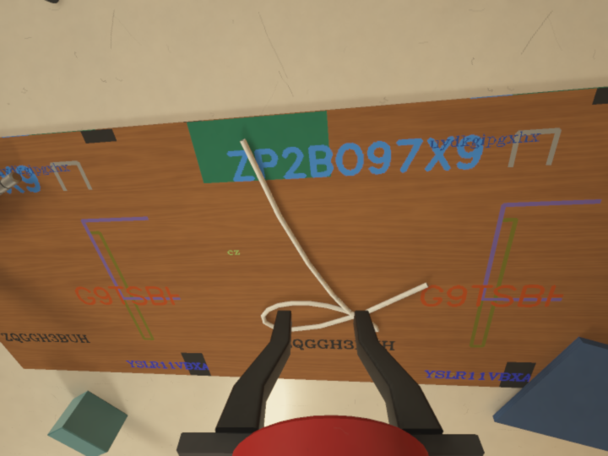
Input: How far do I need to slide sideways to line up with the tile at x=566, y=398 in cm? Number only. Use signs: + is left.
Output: -17.9
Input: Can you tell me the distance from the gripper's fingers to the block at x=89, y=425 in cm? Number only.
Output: 29.6
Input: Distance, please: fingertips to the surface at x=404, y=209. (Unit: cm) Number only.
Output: 7.4
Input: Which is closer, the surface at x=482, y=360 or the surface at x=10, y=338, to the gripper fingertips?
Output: surface at x=482, y=360
